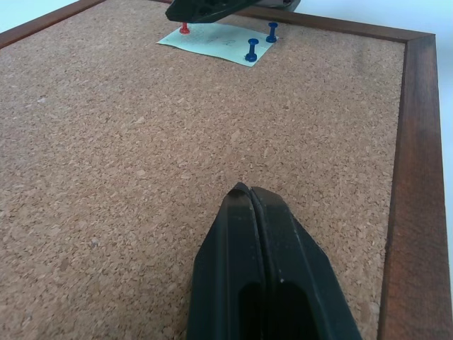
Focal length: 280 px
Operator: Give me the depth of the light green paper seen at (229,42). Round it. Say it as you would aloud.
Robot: nineteen centimetres
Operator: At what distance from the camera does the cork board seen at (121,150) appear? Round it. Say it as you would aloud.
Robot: twelve centimetres
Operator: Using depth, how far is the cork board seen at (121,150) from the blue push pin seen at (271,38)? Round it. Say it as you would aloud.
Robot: thirteen centimetres
